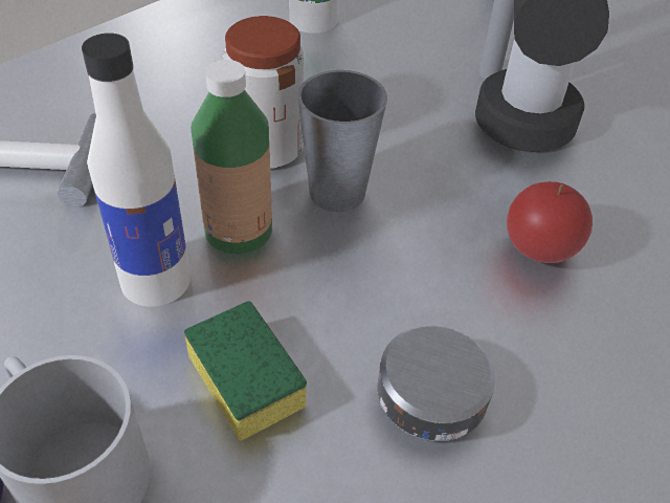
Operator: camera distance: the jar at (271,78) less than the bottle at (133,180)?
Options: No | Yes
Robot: No
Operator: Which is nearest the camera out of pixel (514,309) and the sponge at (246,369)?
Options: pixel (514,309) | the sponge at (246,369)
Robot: the sponge at (246,369)
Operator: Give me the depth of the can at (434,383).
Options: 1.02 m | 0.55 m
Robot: 0.55 m
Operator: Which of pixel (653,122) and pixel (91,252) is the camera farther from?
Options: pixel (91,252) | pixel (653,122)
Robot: pixel (653,122)
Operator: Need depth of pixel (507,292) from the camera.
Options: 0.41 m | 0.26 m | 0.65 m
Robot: 0.65 m
